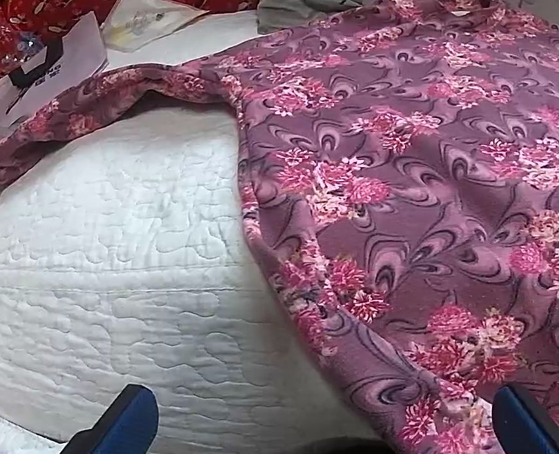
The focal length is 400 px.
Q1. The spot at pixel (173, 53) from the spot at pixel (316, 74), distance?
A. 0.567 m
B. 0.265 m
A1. B. 0.265 m

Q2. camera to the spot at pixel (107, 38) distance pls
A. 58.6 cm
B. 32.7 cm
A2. A. 58.6 cm

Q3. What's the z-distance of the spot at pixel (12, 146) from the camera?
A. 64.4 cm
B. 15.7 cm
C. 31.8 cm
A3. C. 31.8 cm

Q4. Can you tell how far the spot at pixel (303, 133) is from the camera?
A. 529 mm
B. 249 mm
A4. B. 249 mm

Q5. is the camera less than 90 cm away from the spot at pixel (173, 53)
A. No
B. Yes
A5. B. Yes

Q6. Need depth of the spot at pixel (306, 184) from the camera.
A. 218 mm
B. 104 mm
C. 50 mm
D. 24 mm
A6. A. 218 mm

